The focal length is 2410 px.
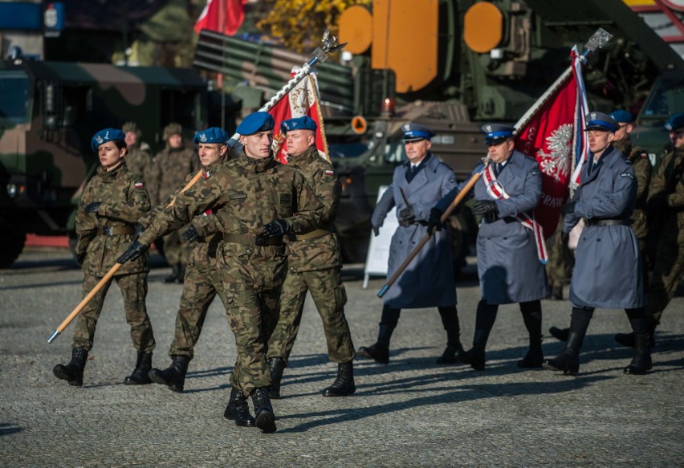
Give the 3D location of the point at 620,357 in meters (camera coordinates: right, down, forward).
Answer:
(2.15, 0.95, 18.60)

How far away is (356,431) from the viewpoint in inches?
527

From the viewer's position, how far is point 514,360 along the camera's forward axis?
1838cm

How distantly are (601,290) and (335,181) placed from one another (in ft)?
9.13

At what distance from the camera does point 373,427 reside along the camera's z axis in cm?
1359

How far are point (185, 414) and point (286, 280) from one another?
5.85ft

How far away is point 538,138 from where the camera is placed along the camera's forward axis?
62.7 feet

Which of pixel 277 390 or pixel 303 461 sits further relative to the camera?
pixel 277 390

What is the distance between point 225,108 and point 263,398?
865 inches

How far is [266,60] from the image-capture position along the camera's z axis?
119 feet

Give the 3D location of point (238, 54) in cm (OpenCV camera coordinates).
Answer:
(-156, -273, 3651)

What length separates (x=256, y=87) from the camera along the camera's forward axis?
3619cm

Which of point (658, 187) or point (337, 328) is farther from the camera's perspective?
point (658, 187)

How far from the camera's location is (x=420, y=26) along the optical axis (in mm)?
32235

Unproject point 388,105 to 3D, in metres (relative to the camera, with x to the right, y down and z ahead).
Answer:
(0.56, -1.53, 28.74)

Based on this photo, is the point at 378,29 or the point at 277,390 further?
the point at 378,29

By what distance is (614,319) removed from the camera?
22.8 meters

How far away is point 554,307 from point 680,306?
145 centimetres

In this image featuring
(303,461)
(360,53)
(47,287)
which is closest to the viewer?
(303,461)

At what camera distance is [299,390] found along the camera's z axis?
52.6ft

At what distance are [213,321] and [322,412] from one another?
8271 millimetres

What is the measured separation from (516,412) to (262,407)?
1.96 m

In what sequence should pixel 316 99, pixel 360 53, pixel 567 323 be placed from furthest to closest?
pixel 360 53, pixel 567 323, pixel 316 99
